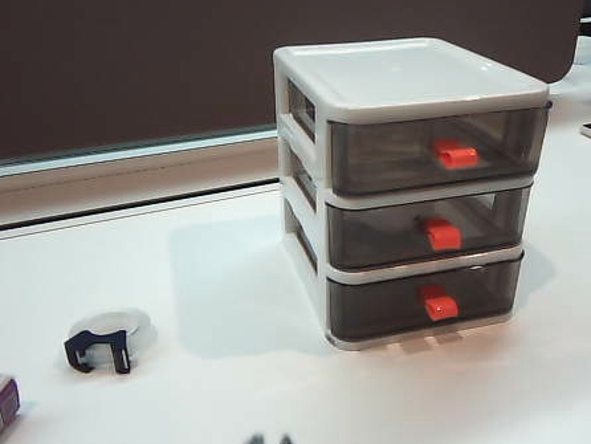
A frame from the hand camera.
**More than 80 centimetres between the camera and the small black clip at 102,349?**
no

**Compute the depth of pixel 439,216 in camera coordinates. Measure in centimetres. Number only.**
34.9

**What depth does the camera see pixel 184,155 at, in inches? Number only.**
27.3

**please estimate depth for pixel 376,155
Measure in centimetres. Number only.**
31.9

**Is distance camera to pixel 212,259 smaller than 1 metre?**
yes

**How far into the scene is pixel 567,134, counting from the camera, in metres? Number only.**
0.735

